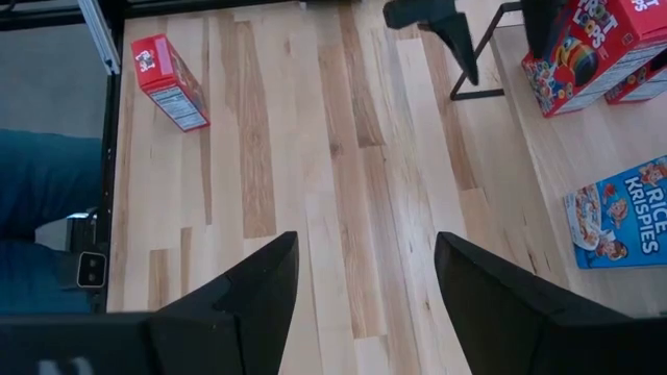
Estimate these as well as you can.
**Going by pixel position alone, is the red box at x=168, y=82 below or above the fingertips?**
above

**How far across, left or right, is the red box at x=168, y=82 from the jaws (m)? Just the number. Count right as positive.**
-0.216

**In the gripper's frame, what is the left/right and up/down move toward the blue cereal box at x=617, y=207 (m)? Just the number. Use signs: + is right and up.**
+0.213, -0.051

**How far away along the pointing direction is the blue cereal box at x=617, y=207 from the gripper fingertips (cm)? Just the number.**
14.9

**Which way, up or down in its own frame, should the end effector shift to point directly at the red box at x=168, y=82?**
up

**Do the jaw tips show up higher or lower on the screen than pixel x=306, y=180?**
lower

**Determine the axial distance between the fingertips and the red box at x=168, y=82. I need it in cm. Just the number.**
33.0

